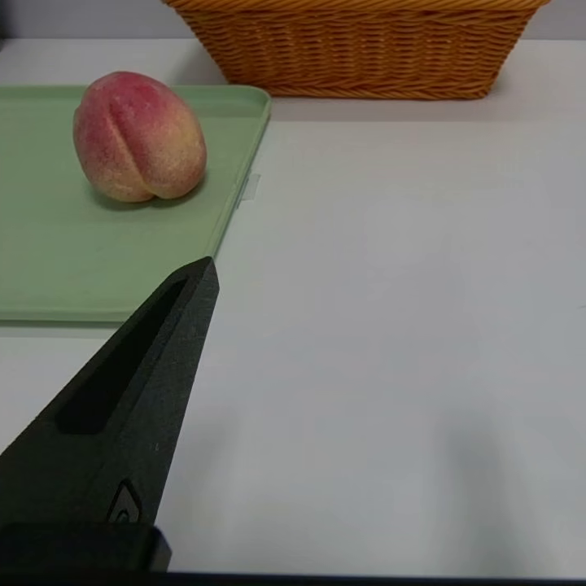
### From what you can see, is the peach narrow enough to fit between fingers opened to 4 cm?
No

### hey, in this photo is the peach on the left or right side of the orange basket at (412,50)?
left

